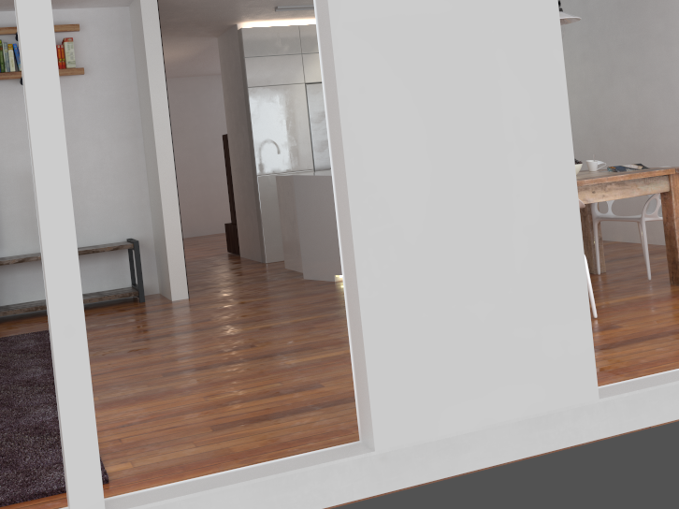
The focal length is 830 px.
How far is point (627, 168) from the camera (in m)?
5.46
